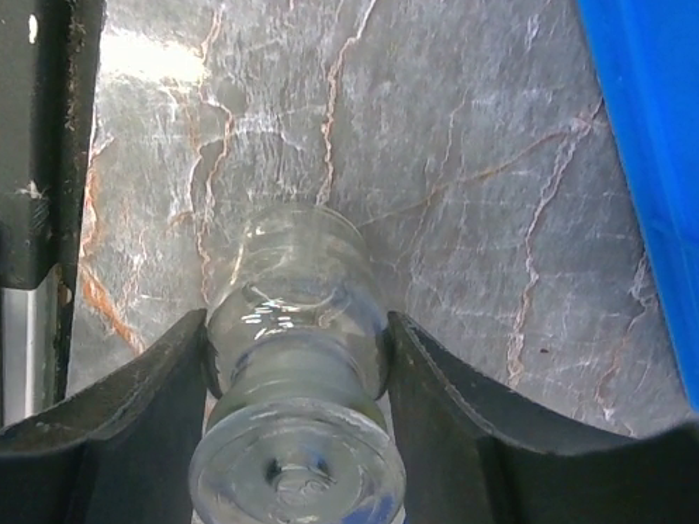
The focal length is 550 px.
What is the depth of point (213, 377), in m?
0.129
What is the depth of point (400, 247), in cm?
17.4
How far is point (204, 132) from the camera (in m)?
0.159
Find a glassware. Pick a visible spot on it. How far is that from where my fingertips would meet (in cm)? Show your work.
Where the fingertips would meet: pixel (298, 328), depth ≈ 14.9 cm
Glassware: pixel (297, 471), depth ≈ 9.8 cm
Ahead = object depth - fingertip depth = 9.8 - 14.9 = -5.1 cm
Right of the fingertips ≈ 0.0 cm
Down from the fingertips ≈ 1.9 cm
Distance = √(ahead² + right² + down²) = √((-5.1)² + 0.0² + 1.9²) = 5.4 cm
